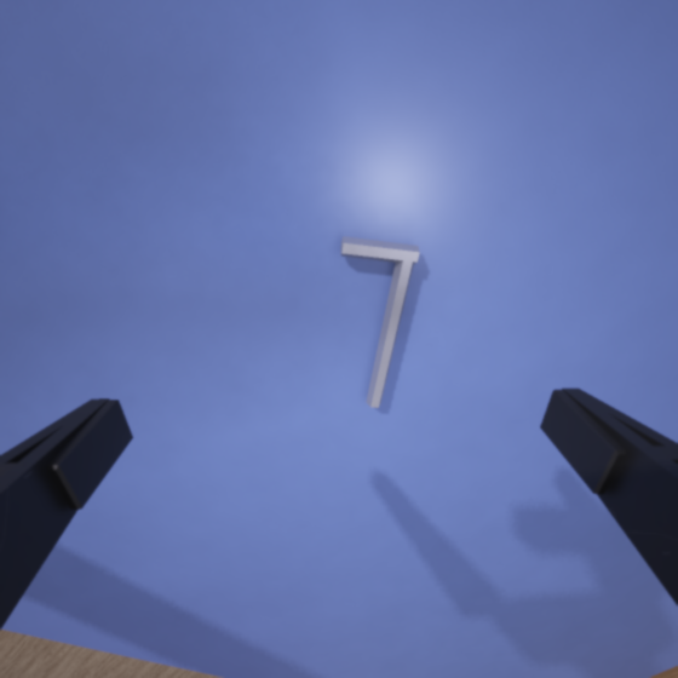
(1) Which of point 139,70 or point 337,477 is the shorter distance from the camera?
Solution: point 139,70
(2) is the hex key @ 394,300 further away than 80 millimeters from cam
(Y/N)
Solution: Y
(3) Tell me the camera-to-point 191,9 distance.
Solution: 109 millimeters
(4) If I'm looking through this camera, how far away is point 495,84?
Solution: 125 millimeters
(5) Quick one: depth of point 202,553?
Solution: 240 millimeters
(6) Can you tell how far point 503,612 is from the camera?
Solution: 316 millimeters
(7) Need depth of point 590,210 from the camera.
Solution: 149 millimeters
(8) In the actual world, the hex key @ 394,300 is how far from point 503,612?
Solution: 347 millimeters
